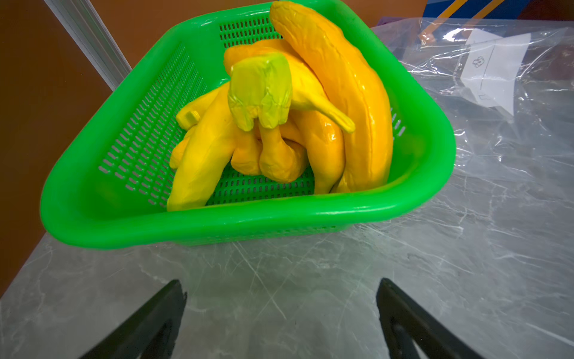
1. Need to align with the green basket at 108,183: what's my horizontal and vertical correction in cm? No need to be exact. Count right and down as positive.
-13, -1
2. How far does the arm still need to advance before the fingertips are even with the green basket at 108,183 in cm? No need to be exact.
7
